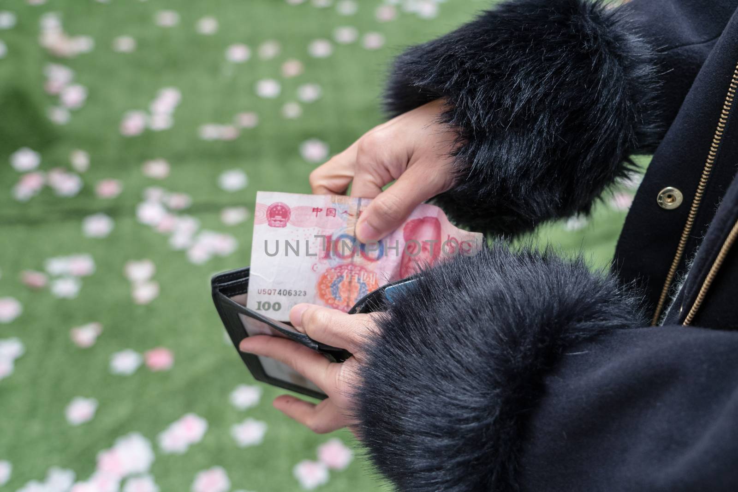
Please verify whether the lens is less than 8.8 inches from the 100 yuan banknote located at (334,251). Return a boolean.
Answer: False
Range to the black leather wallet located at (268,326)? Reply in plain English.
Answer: Roughly 17.0 inches.
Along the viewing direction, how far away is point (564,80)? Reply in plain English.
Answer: It's about 16.2 inches away.
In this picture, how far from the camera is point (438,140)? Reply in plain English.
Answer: Roughly 17.0 inches.
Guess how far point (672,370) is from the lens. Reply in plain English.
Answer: The depth is 11.7 inches.
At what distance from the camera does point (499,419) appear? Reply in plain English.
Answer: About 12.6 inches.
